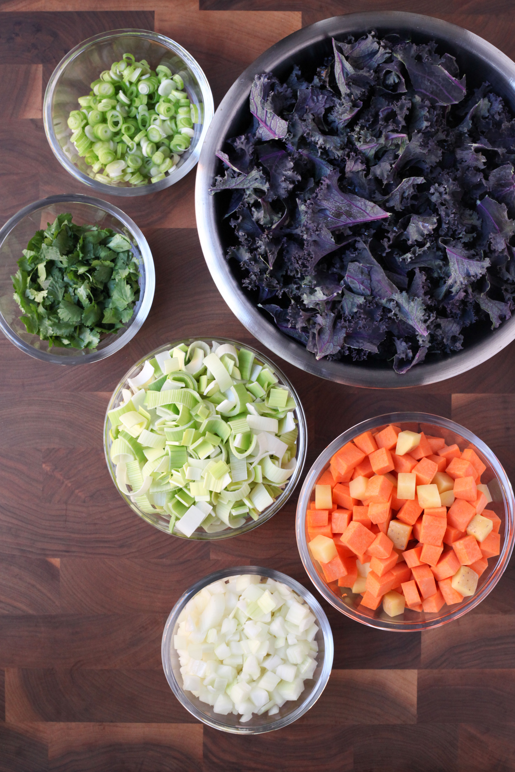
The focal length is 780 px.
Looking at this photo, would you say point (213, 522) is nearer to the camera than point (420, 142)? Reply YES or NO.
NO
How far away from the viewer does the small glass bowl seen at (165, 517) sit? (in centimeters)
56.2
In the actual world, point (498, 443) is how far from the small glass bowl seen at (165, 517)? (in centimeters)
24.9
Estimate depth: point (110, 374). (in centimeters)
57.9
From where this photo was taken, how far away is point (498, 443)? (in centimeters)
57.3
